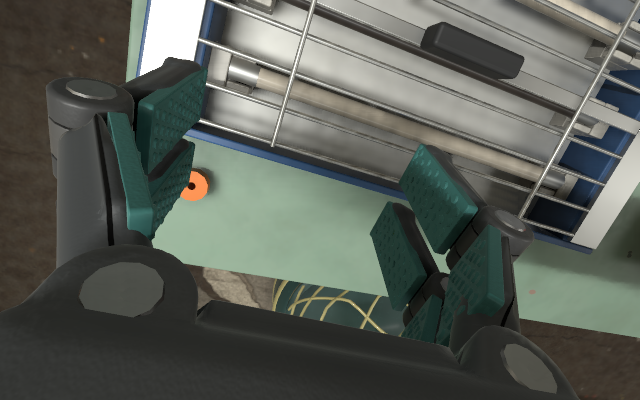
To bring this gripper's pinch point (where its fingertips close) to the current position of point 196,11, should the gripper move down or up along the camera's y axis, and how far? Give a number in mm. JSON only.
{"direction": "up", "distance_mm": 98}

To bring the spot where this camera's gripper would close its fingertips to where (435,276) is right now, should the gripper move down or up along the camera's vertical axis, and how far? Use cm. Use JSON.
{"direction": "down", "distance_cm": 3.6}

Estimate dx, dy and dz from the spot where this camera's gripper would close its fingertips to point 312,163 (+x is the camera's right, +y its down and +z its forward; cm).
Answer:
(0.2, -1.6, 10.4)

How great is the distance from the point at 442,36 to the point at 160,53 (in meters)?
0.16

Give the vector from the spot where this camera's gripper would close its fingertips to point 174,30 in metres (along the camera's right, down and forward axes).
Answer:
(-0.077, -0.088, 0.060)

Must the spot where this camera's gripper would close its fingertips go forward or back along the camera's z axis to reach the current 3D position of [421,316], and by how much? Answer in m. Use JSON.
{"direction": "back", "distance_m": 0.030}

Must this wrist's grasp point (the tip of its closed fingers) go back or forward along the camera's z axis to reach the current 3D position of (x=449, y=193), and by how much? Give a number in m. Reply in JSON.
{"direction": "back", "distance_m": 0.022}

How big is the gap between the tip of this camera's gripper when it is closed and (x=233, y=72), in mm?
125

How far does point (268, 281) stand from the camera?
126.5cm

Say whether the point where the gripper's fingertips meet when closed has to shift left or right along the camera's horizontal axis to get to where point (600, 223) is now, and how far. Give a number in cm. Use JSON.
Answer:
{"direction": "right", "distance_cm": 24.0}

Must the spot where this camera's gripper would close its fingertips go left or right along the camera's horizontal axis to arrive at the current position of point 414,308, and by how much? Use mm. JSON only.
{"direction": "right", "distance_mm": 41}

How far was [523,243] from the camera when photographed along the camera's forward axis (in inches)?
3.51

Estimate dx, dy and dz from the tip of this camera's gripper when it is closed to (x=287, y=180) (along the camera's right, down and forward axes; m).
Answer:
(-0.021, -0.008, 0.160)

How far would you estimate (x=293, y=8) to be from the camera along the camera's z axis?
9.15 inches

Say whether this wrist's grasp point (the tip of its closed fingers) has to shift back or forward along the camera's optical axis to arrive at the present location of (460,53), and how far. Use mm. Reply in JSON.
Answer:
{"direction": "forward", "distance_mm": 62}

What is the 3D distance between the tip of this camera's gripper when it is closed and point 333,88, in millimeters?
104

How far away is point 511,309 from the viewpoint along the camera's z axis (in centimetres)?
6.5

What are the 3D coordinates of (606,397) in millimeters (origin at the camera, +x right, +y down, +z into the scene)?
(1539, 1061, 1752)

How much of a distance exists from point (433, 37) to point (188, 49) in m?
0.14

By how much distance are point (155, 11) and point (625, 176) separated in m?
0.35
